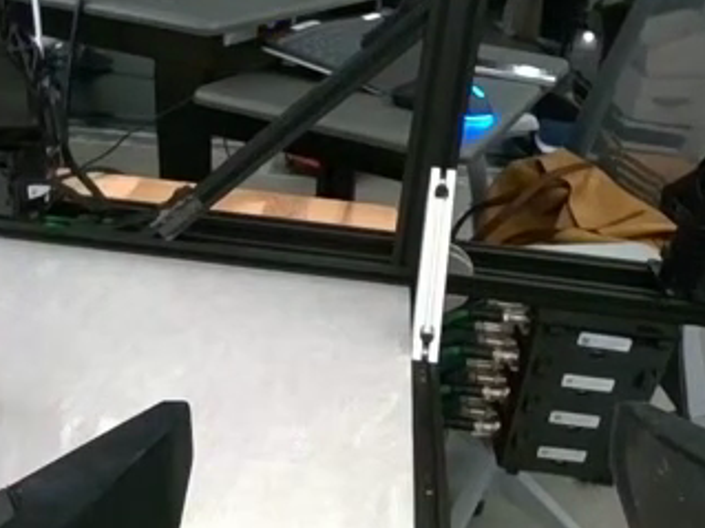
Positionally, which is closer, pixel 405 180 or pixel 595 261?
pixel 405 180

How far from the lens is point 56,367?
0.465 metres

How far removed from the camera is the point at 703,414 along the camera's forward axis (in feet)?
3.617

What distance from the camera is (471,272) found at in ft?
2.026

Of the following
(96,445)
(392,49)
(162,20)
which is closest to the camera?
(96,445)

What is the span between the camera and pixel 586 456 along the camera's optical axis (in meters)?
0.671

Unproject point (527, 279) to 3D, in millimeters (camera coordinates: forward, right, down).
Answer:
(625, 151, 14)

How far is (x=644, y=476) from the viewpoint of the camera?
9.6 centimetres

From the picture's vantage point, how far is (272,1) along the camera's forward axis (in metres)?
1.033

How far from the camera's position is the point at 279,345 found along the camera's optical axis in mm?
518

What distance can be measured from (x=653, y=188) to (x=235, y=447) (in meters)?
0.940

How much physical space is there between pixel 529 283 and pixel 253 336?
244 millimetres

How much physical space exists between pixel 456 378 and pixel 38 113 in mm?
436

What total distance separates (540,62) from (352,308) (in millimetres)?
768

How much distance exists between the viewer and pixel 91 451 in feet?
0.273

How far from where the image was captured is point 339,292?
593mm

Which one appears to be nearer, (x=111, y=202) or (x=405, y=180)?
(x=405, y=180)

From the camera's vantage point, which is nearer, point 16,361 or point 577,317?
point 16,361

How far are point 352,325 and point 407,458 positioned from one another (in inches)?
5.81

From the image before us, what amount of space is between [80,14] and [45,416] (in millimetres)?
626

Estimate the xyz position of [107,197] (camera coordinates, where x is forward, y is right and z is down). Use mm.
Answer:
(711, -245, -66)

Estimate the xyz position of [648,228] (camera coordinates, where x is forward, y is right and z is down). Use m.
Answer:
(1.062, 0.432, -0.050)

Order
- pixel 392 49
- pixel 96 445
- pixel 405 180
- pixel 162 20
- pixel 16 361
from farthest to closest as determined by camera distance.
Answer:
pixel 162 20, pixel 405 180, pixel 392 49, pixel 16 361, pixel 96 445
